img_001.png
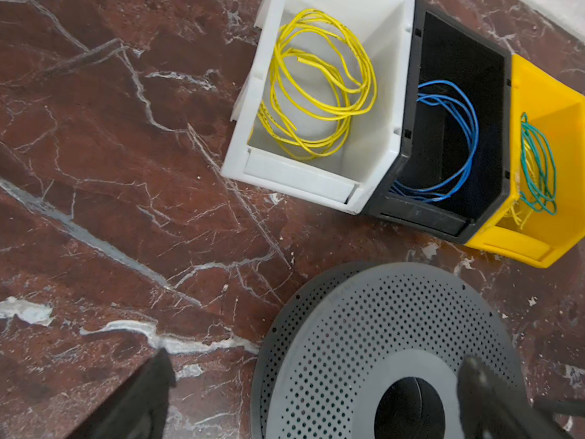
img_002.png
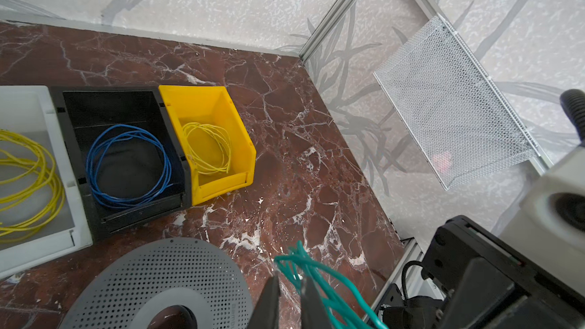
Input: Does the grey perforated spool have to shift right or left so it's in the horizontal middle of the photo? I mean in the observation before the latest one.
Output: left
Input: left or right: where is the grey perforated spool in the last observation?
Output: left
